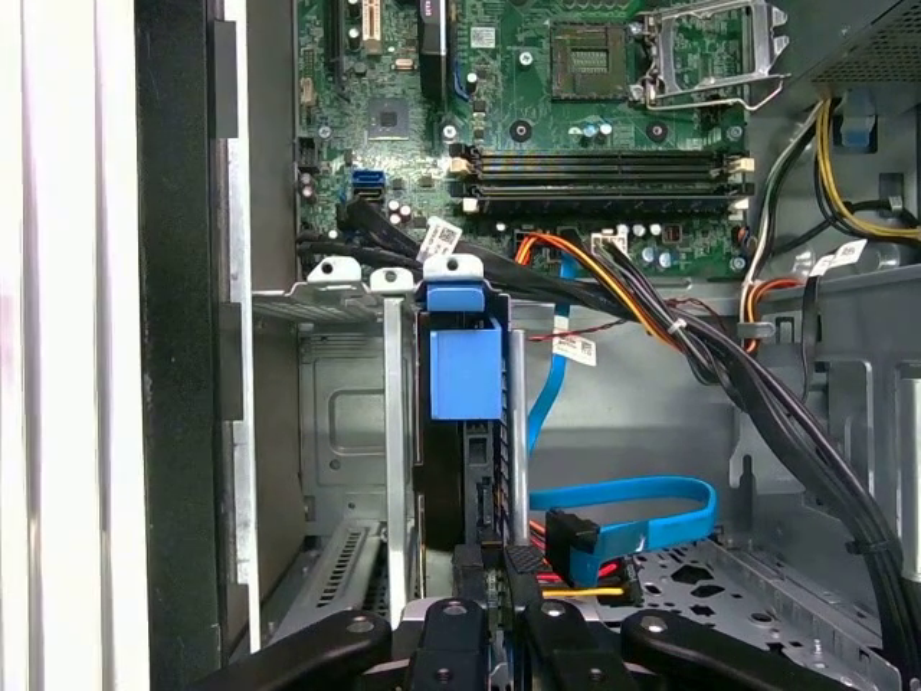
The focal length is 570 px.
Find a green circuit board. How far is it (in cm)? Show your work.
Pixel: (554, 64)
Edge pixels: (298, 139), (744, 139)
Size in pixels = 744 - 298 = 446 px
Physical size ≈ 24.4 cm
Distance from the camera = focal length * physical size / size in pixels = 570 * 24.4 / 446 = 31.2 cm
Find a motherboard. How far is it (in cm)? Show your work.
Pixel: (494, 118)
Edge pixels: (297, 140), (746, 140)
Size in pixels = 746 - 297 = 449 px
Physical size ≈ 24.6 cm
Distance from the camera = focal length * physical size / size in pixels = 570 * 24.6 / 449 = 31.2 cm
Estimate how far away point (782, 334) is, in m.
0.277
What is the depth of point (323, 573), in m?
0.245
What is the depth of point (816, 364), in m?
0.266
